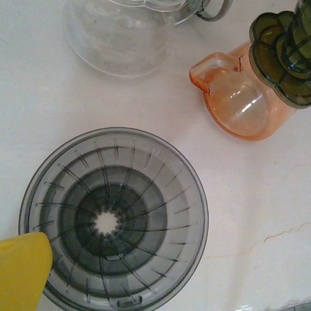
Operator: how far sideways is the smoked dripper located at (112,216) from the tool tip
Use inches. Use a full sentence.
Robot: The off-center distance of the smoked dripper located at (112,216) from the gripper centerline is 2.4 inches left.
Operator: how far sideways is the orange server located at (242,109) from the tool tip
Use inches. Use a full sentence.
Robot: The off-center distance of the orange server located at (242,109) from the gripper centerline is 2.4 inches right.
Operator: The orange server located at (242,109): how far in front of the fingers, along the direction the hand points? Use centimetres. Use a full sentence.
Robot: Projected onto the approach axis, the distance from the fingertips to the orange server located at (242,109) comes to 19.8 centimetres.
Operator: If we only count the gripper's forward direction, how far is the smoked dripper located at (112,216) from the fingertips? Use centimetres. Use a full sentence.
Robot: For the fingertips to be even with the smoked dripper located at (112,216), the arm must advance 11.1 centimetres.
